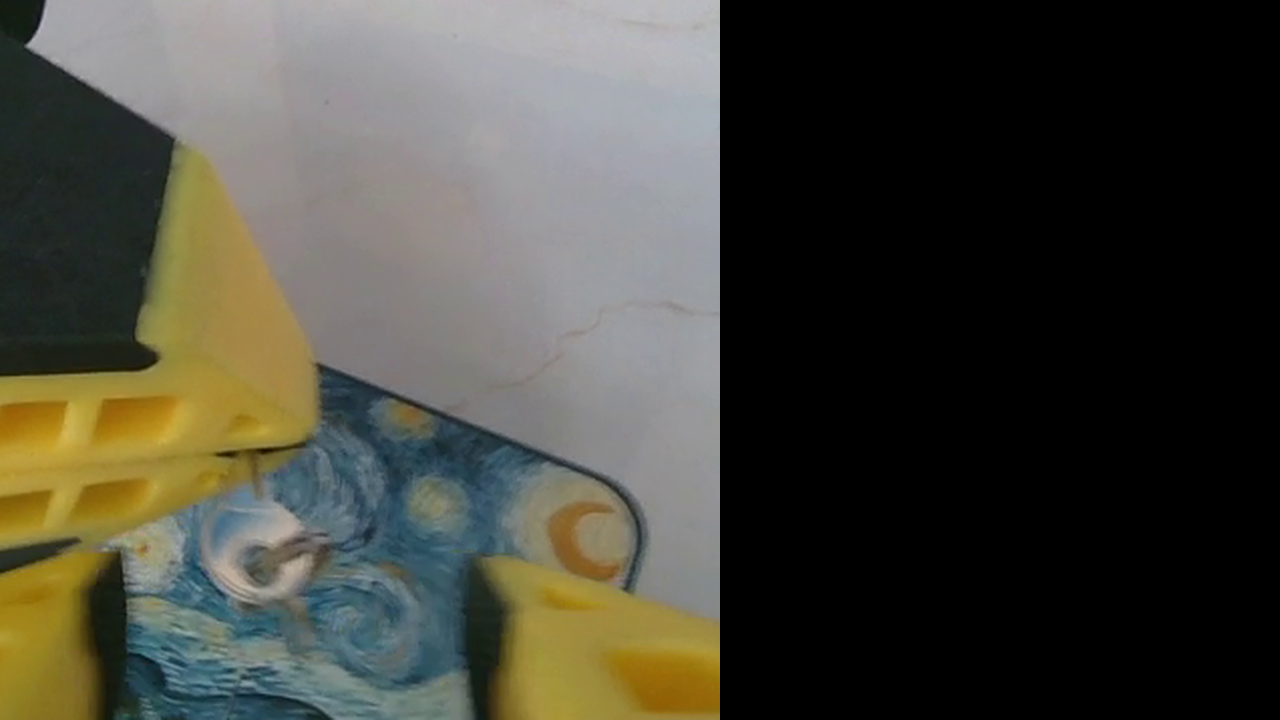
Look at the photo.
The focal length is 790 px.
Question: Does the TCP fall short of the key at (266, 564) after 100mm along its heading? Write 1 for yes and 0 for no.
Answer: 0

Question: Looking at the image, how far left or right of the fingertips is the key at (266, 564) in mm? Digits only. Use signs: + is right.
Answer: -7

